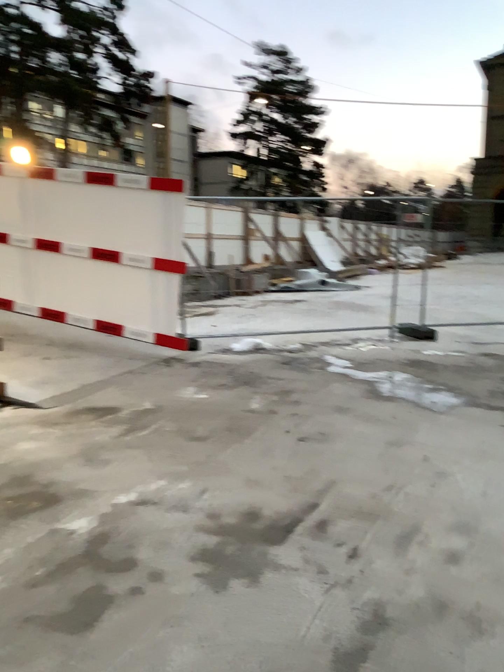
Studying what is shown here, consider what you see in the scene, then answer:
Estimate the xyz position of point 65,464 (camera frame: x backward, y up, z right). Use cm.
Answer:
(-356, -87, -118)

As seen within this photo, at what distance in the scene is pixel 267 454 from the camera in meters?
3.78

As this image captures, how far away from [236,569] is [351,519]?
74 centimetres

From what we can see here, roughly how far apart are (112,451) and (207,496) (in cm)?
93

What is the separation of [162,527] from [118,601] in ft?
1.91

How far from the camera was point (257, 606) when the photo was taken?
223cm

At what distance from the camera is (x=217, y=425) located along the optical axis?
4.29 metres

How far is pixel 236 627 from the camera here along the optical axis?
2111 mm

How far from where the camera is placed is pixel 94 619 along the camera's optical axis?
2.14 m

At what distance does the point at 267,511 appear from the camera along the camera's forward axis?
300 cm

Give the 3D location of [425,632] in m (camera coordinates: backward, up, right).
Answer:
(-2.10, -1.15, 0.66)

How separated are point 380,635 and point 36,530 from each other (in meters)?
1.70

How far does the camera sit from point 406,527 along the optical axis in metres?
2.84

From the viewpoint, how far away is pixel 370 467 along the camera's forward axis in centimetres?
355

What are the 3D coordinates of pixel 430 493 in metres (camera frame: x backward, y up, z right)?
(-3.20, -0.95, 1.03)

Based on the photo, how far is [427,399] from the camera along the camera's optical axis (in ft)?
16.0
